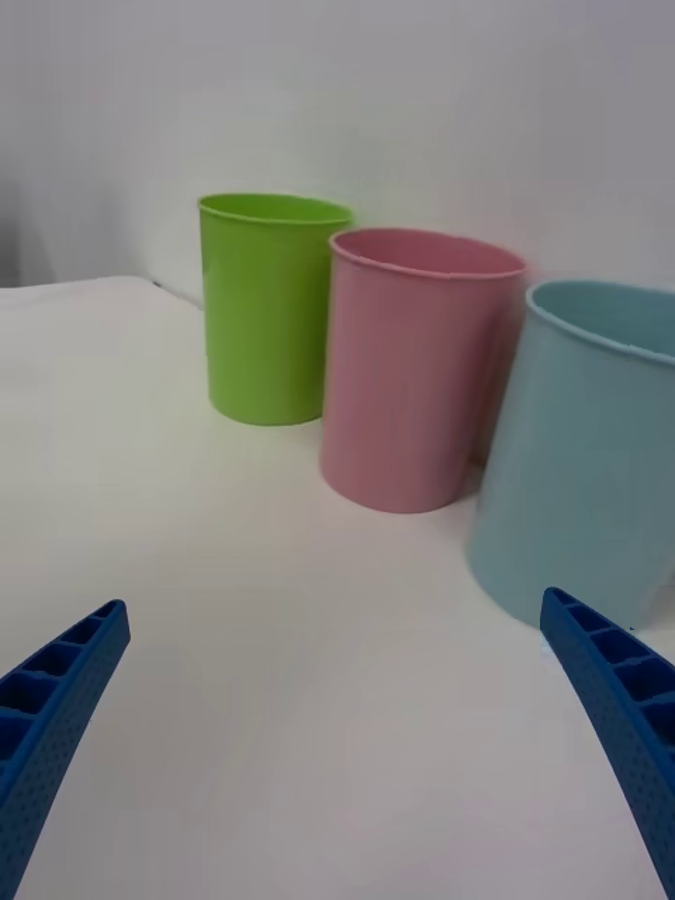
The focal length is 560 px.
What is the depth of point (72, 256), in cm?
124.0
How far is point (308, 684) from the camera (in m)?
0.352
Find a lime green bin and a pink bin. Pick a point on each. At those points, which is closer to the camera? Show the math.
Lime green bin: pixel (265, 317), depth ~ 55.4 cm
Pink bin: pixel (407, 380), depth ~ 44.2 cm
Compare the depths: 44.2 < 55.4
Closer: pink bin
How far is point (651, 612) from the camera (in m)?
0.432
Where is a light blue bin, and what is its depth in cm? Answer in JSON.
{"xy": [591, 478], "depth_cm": 33.8}
